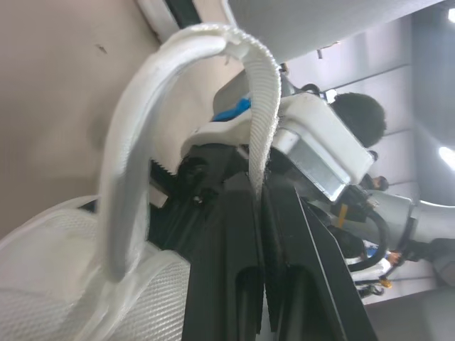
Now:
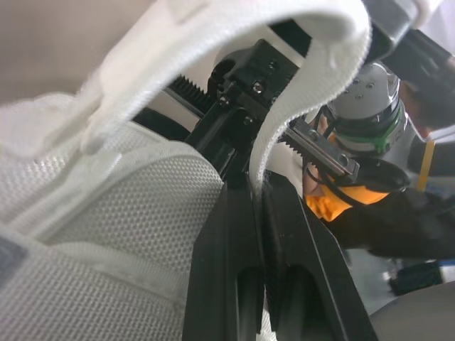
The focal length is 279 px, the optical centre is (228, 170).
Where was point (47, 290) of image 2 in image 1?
out of view
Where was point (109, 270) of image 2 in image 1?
out of view
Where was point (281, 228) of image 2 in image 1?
on the gripper
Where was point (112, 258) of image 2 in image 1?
out of view
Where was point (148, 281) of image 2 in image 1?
out of view
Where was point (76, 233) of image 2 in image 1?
out of view
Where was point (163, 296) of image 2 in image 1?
out of view
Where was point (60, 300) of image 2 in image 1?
out of view
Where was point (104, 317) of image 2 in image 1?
out of view
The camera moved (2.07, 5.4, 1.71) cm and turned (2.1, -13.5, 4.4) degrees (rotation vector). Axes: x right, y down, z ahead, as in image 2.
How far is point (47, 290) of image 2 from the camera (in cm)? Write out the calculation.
In image 1: out of view, so can't triangulate
Estimated depth ≈ 6.3 cm
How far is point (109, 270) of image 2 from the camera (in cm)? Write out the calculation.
In image 1: out of view, so can't triangulate
Estimated depth ≈ 6.9 cm
